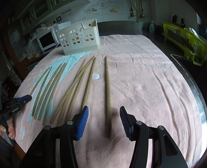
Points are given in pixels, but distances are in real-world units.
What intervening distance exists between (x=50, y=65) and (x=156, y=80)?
1.389 ft

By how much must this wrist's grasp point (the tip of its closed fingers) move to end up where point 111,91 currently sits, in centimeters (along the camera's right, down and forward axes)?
(1.5, -2.9, 3.5)

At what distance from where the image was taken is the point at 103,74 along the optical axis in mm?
204

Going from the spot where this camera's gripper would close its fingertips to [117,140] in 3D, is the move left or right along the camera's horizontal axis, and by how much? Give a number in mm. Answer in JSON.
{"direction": "right", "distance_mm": 20}

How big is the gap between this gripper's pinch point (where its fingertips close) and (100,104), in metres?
0.023

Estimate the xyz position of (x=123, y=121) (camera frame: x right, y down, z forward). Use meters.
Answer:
(0.027, 0.043, 0.093)

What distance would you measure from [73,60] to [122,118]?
0.285m

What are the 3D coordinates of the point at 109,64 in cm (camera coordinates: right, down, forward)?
(1.8, -7.0, 22.8)

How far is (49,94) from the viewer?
0.624ft

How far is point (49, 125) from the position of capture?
0.131 metres

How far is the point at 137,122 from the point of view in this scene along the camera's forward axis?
0.074 meters

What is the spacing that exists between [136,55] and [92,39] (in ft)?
0.621

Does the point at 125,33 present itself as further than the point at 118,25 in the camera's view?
No

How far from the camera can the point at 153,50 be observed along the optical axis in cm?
26.6

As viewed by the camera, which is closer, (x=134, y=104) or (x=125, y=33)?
(x=134, y=104)

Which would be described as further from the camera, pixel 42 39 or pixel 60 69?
pixel 42 39

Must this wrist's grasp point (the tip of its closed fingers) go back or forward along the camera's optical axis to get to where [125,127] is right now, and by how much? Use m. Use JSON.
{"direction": "back", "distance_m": 0.043}

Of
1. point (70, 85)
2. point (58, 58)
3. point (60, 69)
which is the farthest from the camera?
point (58, 58)

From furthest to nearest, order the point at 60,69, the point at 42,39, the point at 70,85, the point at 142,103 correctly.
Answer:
the point at 42,39, the point at 60,69, the point at 70,85, the point at 142,103

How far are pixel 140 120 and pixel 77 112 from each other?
115mm

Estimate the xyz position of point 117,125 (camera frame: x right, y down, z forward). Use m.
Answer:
(0.023, 0.061, 0.118)

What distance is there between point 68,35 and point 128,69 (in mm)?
291

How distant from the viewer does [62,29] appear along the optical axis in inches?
9.63

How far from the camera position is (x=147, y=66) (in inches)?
7.82

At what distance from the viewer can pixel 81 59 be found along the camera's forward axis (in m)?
0.286

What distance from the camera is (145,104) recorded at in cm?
13.2

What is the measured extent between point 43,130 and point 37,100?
0.194 meters
